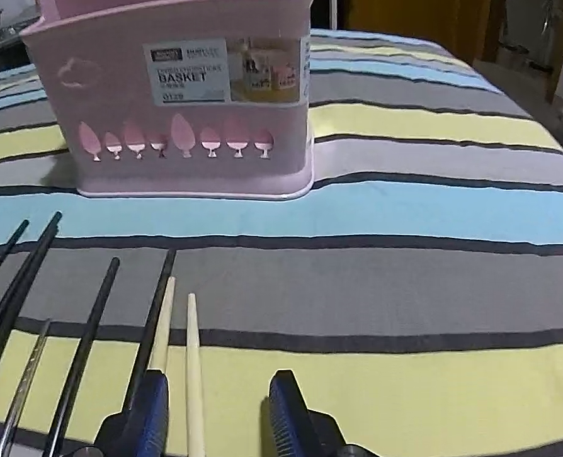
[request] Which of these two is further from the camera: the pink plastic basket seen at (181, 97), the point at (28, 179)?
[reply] point at (28, 179)
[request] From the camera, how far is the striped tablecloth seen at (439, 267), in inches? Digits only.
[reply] 6.8
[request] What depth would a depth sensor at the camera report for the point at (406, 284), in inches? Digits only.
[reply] 6.5
